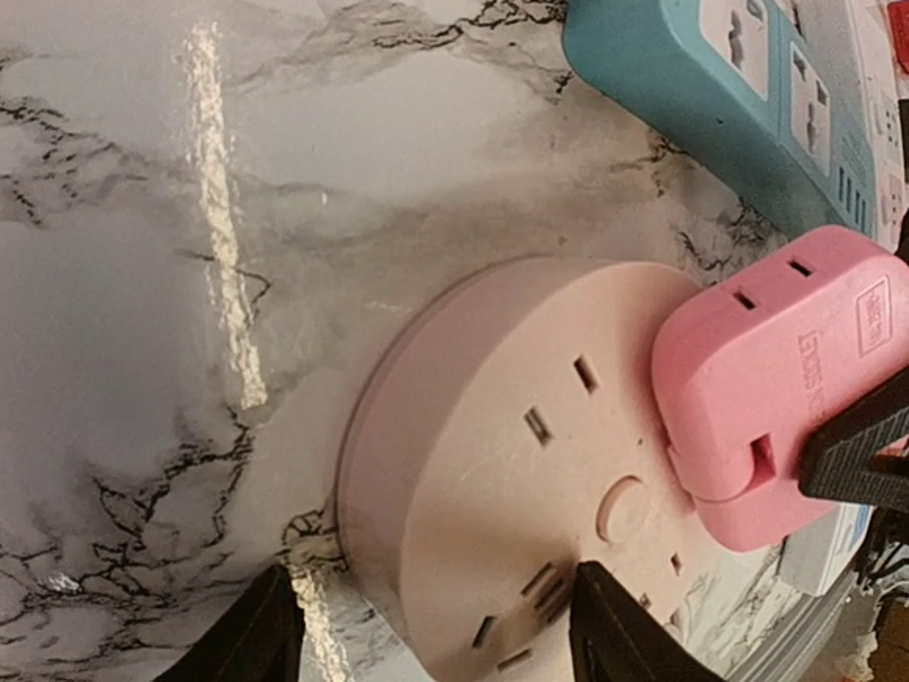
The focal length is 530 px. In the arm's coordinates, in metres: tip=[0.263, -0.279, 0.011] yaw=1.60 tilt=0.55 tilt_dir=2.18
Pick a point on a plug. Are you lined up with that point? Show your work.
Plug: pixel (775, 348)
Spot straight below the gripper: (433, 591)
Gap right in the picture ≈ 0.046 m
Gap up in the picture ≈ 0.049 m
Picture right, in the arm's axes = (cos(yaw), sin(yaw)) = (cos(1.60), sin(1.60)) = (-0.029, 1.000)
Picture up, in the arm's axes = (-sin(yaw), cos(yaw)) = (-1.000, -0.029)
Move = gap right × picture right + gap up × picture up = 0.046 × (-0.029, 1.000) + 0.049 × (-1.000, -0.029) = (-0.050, 0.045) m
Goal = tip + move = (0.263, -0.279) + (-0.050, 0.045) = (0.213, -0.234) m
Distance to move = √((-0.050)² + 0.045²) = 0.067 m
Lined up (within 0.02 m)? 0.067 ≥ 0.02, so no
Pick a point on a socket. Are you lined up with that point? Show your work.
Socket: pixel (507, 463)
Spot straight below the gripper: (433, 591)
Gap right in the picture ≈ 0.007 m
Gap up in the picture ≈ 0.031 m
Picture right, in the arm's axes = (cos(yaw), sin(yaw)) = (cos(1.60), sin(1.60)) = (-0.029, 1.000)
Picture up, in the arm's axes = (-sin(yaw), cos(yaw)) = (-1.000, -0.029)
Move = gap right × picture right + gap up × picture up = 0.007 × (-0.029, 1.000) + 0.031 × (-1.000, -0.029) = (-0.031, 0.006) m
Goal = tip + move = (0.263, -0.279) + (-0.031, 0.006) = (0.232, -0.273) m
Distance to move = √((-0.031)² + 0.006²) = 0.032 m
Lined up (within 0.02 m)? 0.032 ≥ 0.02, so no
